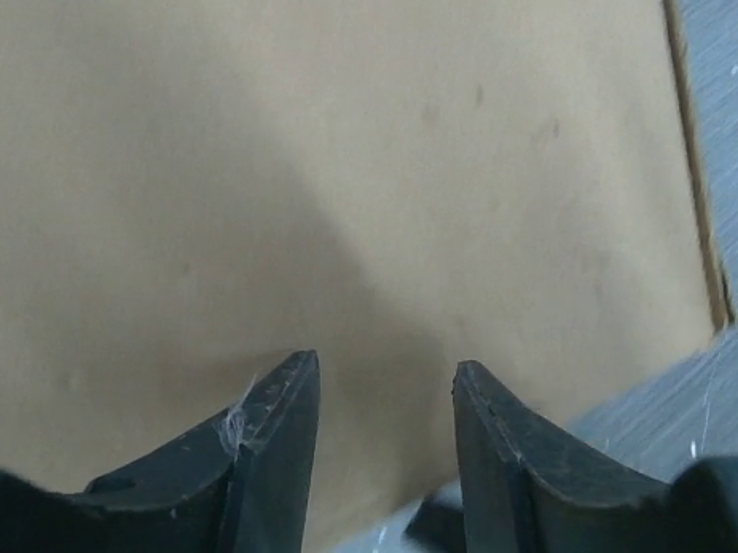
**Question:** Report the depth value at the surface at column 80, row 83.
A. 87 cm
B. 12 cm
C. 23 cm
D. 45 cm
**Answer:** B

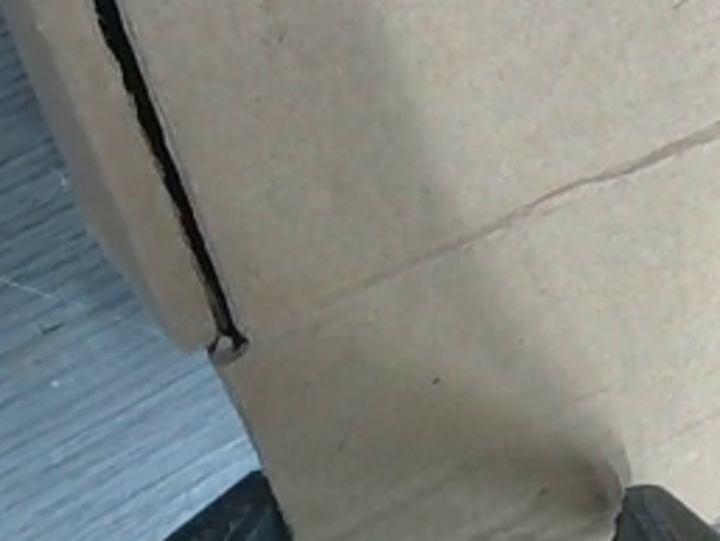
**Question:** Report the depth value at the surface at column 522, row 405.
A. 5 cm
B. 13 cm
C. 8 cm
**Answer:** B

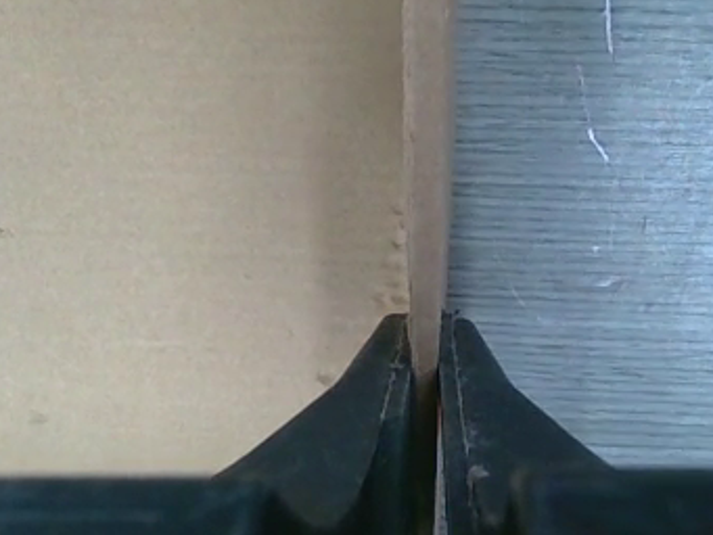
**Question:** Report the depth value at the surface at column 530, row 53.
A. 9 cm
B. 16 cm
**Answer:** B

